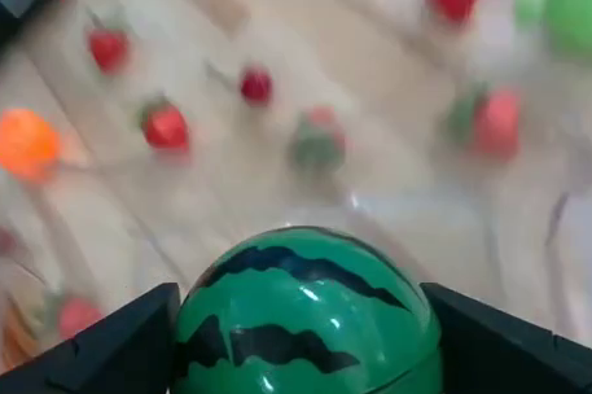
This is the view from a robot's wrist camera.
Which is it for the blurred orange fruit at (25, 140) to reach the watermelon at (303, 347): farther from the camera, or closer to it? Answer in JSON.
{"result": "closer"}
Left or right: which lateral move takes the gripper toward the blurred orange fruit at (25, 140)? Answer in JSON.
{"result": "left"}
To reach the watermelon at (303, 347), does the blurred orange fruit at (25, 140) need to go left or right, judging by the image? Answer in JSON.
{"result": "right"}
Which direction in the image, down or up, should the watermelon at (303, 347) be moved toward the blurred orange fruit at (25, 140)? Answer in JSON.
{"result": "up"}
